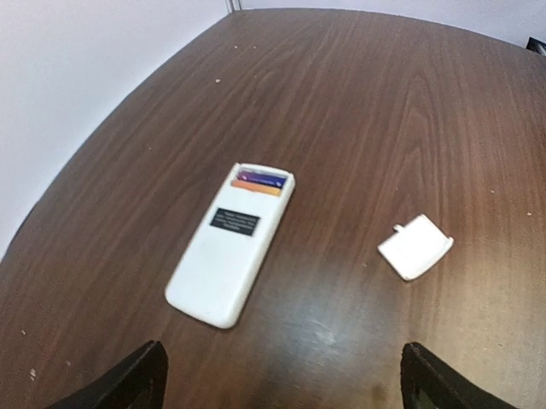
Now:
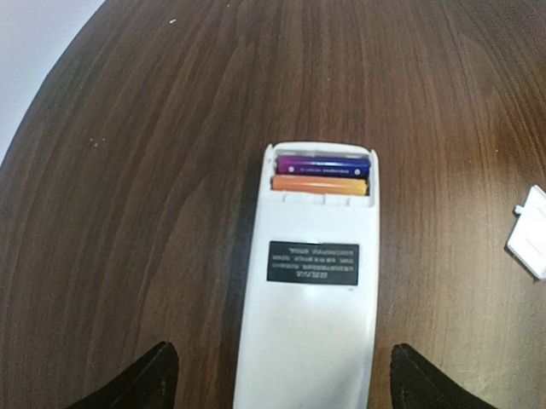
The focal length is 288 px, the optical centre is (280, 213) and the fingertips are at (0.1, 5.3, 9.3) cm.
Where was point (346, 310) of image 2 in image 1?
[241, 248]
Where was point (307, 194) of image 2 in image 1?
[246, 190]
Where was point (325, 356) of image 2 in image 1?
[222, 270]
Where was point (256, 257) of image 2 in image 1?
[208, 213]
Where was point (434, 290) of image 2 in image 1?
[309, 262]
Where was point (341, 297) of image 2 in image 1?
[241, 241]
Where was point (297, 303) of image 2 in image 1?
[218, 239]
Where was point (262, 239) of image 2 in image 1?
[215, 205]
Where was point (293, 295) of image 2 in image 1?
[218, 234]
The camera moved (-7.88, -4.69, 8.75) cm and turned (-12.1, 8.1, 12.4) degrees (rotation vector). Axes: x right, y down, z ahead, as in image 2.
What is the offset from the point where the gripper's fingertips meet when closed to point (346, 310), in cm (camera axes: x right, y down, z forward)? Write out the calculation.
Match in image 1: (241, 248)
Lens distortion: small
Without the rotation = (241, 248) rotated by (12.1, -8.1, -12.4) degrees = (201, 200)
Shift in x = 201 - 346 = -145 px
Pixels from centre = 201 - 280 = -79 px
Depth = (focal length * move right - pixels from centre * move ahead) / shift = (288 * (-7.88) - (-79) * 8.75) / (-145) = (-2269.44 - (-691.25)) / (-145) = -1578.19 / (-145) = 10.9 cm
Right of the camera: about 2.7 cm
Down from the camera: about 3.9 cm
Offset = (right, down, depth) - fingertips = (2.7, 3.9, 10.9) - (0.1, 5.3, 9.3) = (2.6, -1.4, 1.6) cm
Between the fingers? no
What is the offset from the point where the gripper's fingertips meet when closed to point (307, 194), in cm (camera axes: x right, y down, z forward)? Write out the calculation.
Match in image 1: (246, 190)
Lens distortion: small
Without the rotation = (246, 190) rotated by (12.1, -8.1, -12.4) degrees = (190, 139)
Shift in x = 190 - 307 = -117 px
Pixels from centre = 190 - 280 = -90 px
Depth = (focal length * move right - pixels from centre * move ahead) / shift = (288 * (-7.88) - (-90) * 8.75) / (-117) = (-2269.44 - (-787.5)) / (-117) = -1481.94 / (-117) = 12.7 cm
Right of the camera = (x - centre x) * depth / focal length = (307 - 280) * 12.7 / 288 = 1.2 cm
Down from the camera = (y - centre y) * depth / focal length = (194 - 213) * 12.7 / 288 = -0.8 cm
Offset = (right, down, depth) - fingertips = (1.2, -0.8, 12.7) - (0.1, 5.3, 9.3) = (1.1, -6.1, 3.4) cm
Between the fingers? no
